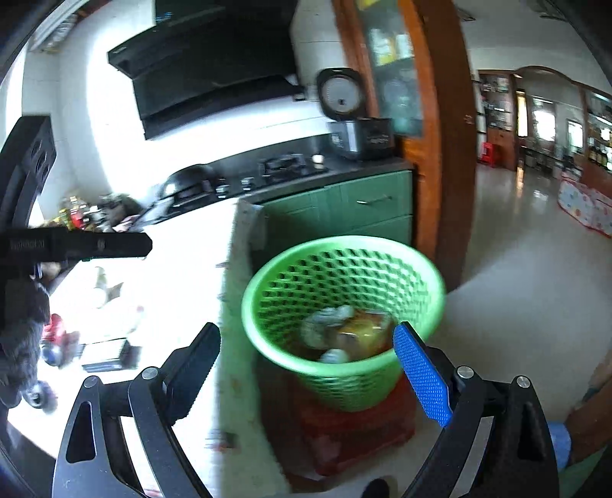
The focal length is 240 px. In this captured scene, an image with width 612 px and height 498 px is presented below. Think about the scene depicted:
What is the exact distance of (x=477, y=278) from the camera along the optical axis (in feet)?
4.016

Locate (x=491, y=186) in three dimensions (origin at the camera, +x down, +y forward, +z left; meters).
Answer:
(-1.058, 2.441, -2.656)

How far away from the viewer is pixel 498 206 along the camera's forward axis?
1949 millimetres

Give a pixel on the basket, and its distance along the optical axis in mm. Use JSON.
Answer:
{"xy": [267, 306], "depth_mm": 353}

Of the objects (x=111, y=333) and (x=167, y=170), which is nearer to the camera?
(x=111, y=333)

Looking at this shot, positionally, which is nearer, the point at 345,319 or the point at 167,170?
the point at 345,319

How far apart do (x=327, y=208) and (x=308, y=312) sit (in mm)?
529

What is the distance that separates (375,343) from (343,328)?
0.186 feet

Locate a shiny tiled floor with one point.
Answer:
(527, 268)

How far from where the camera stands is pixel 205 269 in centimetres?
38.7

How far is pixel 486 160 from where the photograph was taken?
10.561ft

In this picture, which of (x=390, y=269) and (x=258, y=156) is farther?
(x=258, y=156)

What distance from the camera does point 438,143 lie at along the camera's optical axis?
71.3 cm

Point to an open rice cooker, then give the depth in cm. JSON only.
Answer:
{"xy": [359, 138], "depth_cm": 86.5}

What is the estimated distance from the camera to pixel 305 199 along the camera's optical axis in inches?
33.16

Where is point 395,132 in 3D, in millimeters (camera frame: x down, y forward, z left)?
(-607, 940, -432)

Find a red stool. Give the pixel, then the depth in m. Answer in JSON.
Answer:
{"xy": [344, 428], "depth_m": 0.373}

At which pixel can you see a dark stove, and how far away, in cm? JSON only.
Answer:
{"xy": [283, 168], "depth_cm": 98.4}

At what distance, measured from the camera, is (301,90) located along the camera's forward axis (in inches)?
39.60

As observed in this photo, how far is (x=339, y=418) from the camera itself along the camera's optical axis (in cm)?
37.2

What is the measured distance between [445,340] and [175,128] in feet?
5.784

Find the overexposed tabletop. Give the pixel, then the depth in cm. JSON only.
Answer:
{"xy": [183, 268], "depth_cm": 40.4}

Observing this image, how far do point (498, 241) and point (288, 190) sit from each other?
1.789 m
